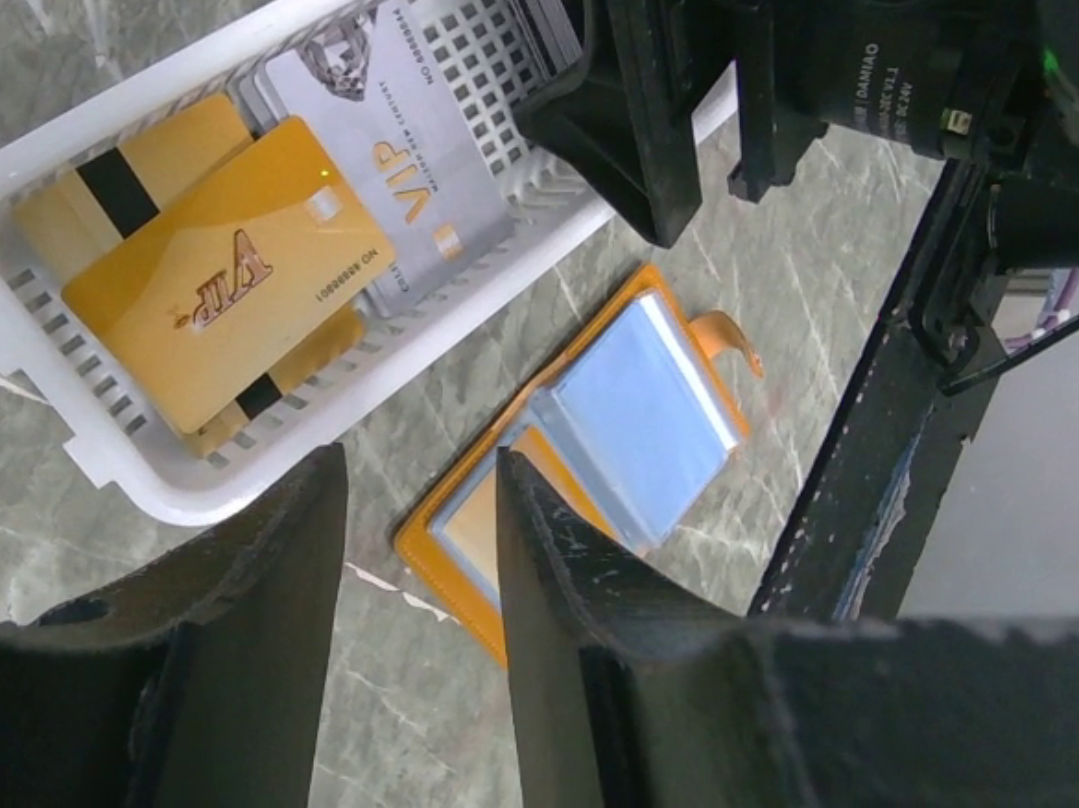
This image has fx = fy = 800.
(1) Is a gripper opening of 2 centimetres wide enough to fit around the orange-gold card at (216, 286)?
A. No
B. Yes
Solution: A. No
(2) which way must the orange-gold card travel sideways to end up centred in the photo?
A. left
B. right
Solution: B. right
